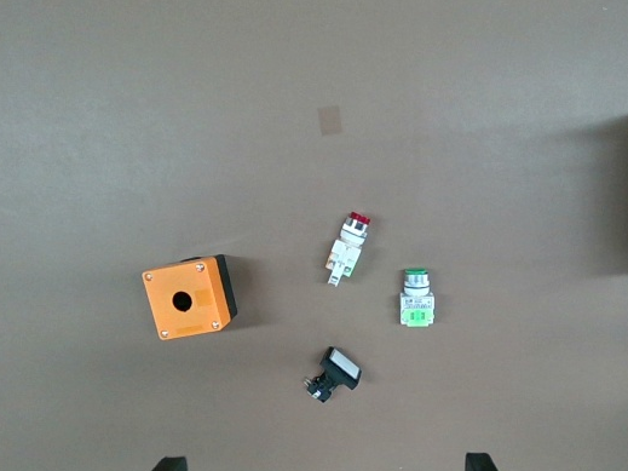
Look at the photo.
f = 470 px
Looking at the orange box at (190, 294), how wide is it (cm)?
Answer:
Around 8.8 centimeters across.
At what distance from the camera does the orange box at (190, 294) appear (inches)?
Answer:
19.7 inches, roughly.
